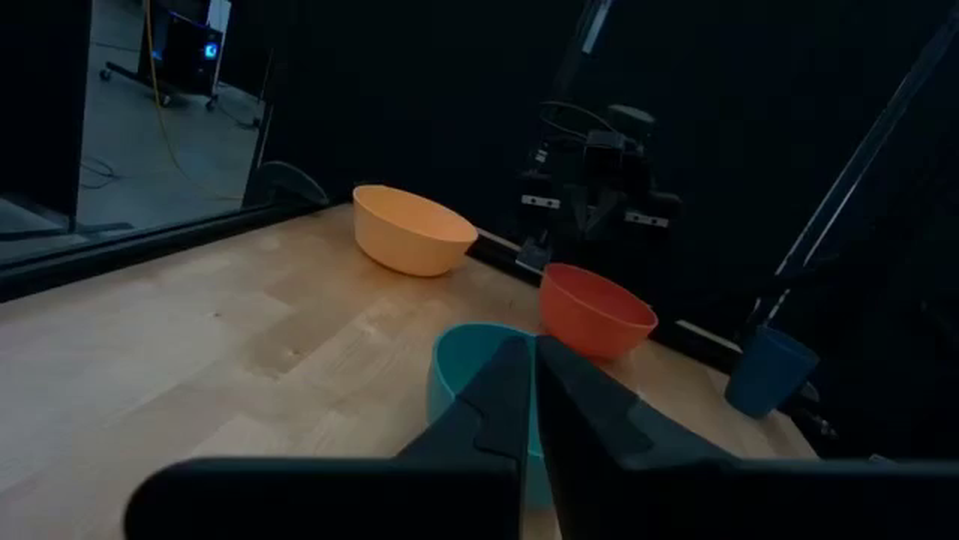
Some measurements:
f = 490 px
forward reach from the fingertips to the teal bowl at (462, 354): 23.3 cm
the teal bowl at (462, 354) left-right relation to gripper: Left
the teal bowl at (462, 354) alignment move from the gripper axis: Left: 2.7 cm; down: 13.0 cm
